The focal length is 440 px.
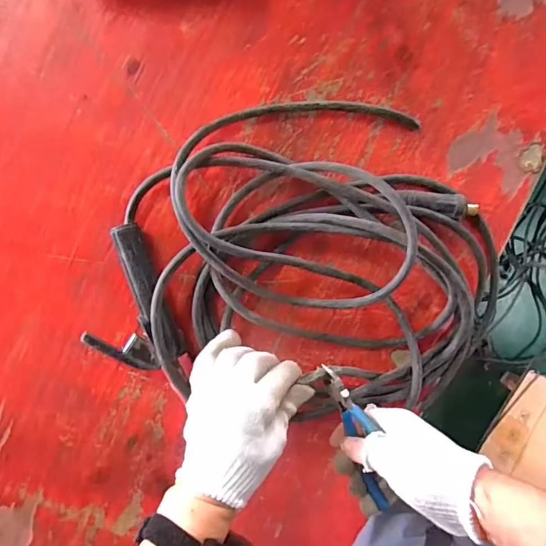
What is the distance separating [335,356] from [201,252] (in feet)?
0.655

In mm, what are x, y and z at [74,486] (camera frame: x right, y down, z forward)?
(-229, 247, 512)

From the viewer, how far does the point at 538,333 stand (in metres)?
1.365

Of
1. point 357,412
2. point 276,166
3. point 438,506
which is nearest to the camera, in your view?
point 438,506

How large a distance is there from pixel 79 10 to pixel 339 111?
0.298 metres

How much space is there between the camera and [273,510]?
20.83 inches

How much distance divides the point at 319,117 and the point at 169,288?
25.6 centimetres

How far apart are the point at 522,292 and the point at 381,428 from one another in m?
1.143

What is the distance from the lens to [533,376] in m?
1.197

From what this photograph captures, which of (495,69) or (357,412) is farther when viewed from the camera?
(495,69)

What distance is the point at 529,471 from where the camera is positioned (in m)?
1.064

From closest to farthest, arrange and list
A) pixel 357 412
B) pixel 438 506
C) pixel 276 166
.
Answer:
pixel 438 506
pixel 357 412
pixel 276 166

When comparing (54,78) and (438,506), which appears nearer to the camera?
(438,506)

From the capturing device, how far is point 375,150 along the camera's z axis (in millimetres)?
514

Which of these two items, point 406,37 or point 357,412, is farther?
point 406,37

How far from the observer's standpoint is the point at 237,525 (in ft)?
1.715

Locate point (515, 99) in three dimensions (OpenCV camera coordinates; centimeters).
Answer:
(28.5, -20.4, 51.6)

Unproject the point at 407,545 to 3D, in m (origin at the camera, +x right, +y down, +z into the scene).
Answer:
(0.153, 0.310, 0.495)

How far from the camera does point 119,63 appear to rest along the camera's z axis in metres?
0.490

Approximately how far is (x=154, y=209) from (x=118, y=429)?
0.256 meters

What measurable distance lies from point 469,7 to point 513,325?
1107mm

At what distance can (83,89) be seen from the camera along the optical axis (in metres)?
0.491

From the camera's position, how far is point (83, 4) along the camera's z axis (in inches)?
19.09
